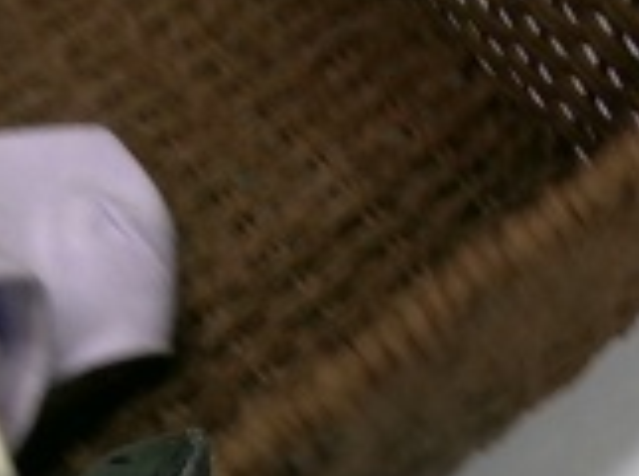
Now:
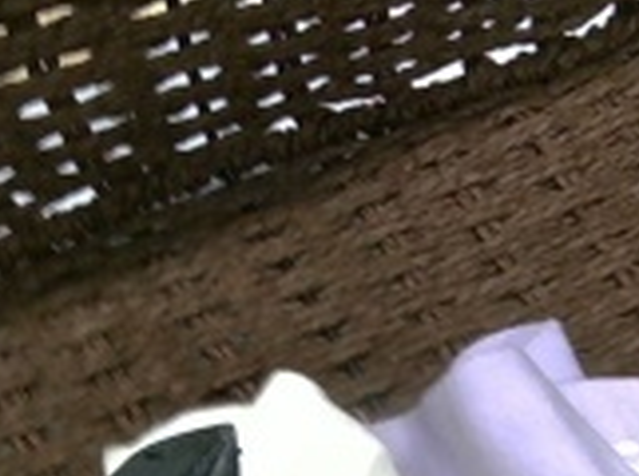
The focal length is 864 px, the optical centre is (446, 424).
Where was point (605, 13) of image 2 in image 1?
out of view
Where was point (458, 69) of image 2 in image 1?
out of view
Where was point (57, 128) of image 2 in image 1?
out of view
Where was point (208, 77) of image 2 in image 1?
out of view
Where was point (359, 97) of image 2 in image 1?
out of view
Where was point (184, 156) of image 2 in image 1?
out of view
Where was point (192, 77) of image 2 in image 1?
out of view
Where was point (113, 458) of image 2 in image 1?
out of view
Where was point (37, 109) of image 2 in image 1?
out of view
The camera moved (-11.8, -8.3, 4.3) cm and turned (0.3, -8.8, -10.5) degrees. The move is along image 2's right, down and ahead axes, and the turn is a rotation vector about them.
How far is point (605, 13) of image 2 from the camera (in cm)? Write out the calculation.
In image 1: out of view, so can't triangulate
Depth by eye ≈ 25.1 cm
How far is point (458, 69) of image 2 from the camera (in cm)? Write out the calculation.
In image 1: out of view, so can't triangulate
Depth by eye ≈ 24.4 cm
